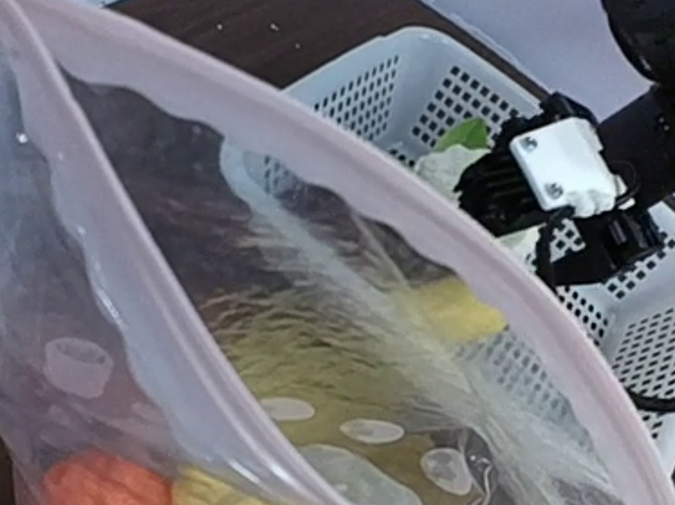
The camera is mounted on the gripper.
1. How far into the scene is the surface at (628, 53), counting from the camera?
24.5 centimetres
2. How far into the scene is the surface at (573, 31), counting from the camera?
67.3 centimetres
3. How far into the scene is the surface at (551, 65), counting from the camera?
71.6 centimetres
4. How far into the scene is the surface at (533, 44), counting from the camera?
71.4 centimetres
5. How far into the scene is the surface at (666, 267), counting from the camera?
46.5 centimetres
